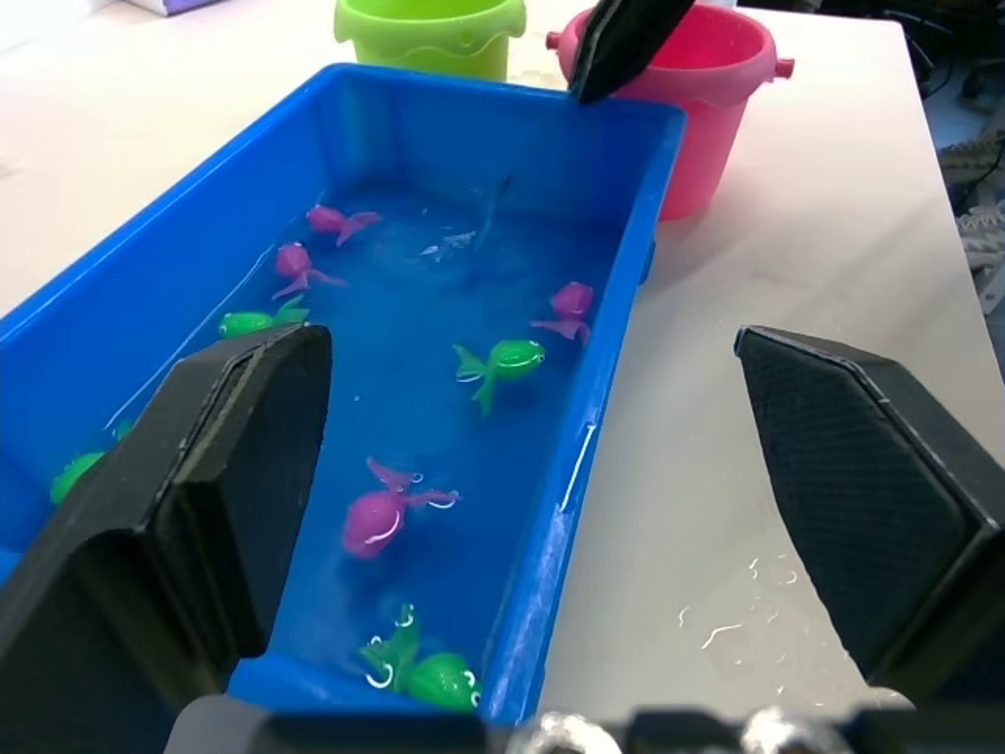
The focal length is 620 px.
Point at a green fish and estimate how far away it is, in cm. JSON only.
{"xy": [236, 321], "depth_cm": 27.1}
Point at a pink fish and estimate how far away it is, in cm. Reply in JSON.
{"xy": [294, 266], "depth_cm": 29.8}
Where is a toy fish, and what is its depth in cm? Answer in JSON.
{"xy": [442, 679], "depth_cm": 16.6}
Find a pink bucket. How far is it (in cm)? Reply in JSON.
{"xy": [716, 55], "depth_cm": 33.8}
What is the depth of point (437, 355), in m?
0.265
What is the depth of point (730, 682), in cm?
17.9
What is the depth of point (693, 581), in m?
0.202
